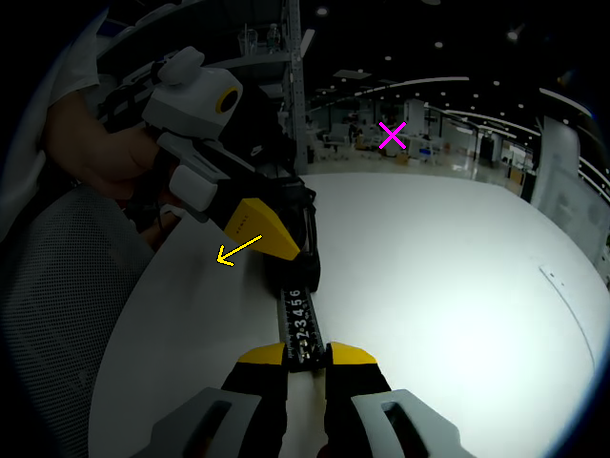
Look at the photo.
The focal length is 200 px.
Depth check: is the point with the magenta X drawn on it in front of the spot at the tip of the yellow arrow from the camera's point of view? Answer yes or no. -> no
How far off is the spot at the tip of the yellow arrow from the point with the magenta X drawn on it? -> 197.0 in
